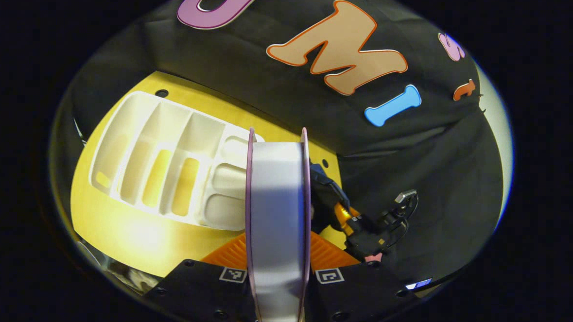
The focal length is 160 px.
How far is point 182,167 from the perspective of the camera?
0.371 metres

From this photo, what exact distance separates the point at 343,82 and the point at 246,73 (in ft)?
0.983

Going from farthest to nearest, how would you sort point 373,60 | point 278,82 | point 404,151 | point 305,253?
point 404,151, point 278,82, point 373,60, point 305,253

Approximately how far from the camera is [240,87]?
46.4 centimetres

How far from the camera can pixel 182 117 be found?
27.5 centimetres

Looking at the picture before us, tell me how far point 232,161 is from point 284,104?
0.343 metres

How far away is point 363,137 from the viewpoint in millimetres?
616

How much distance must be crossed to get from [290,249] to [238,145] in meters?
0.293

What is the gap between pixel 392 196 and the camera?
35.14 inches

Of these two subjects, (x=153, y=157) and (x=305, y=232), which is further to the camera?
(x=153, y=157)

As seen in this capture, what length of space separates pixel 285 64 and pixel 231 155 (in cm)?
31.6

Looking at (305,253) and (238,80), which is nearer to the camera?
(305,253)

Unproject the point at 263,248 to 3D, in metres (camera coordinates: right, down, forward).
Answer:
(-0.014, 0.064, 0.084)

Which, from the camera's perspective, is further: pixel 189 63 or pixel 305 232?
pixel 189 63

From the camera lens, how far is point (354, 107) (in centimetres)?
48.2

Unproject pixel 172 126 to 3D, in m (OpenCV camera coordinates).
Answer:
(-0.274, -0.096, 0.292)

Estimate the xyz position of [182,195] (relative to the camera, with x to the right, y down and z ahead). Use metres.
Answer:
(-0.286, 0.109, 0.347)

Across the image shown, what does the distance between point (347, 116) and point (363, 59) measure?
10.72 inches

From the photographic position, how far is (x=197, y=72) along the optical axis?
381mm

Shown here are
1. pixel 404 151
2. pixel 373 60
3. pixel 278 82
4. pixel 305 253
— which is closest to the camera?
pixel 305 253

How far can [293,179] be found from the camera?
10.2 cm

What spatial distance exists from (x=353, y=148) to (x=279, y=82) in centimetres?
48.7

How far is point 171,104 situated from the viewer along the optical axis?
23.7 centimetres
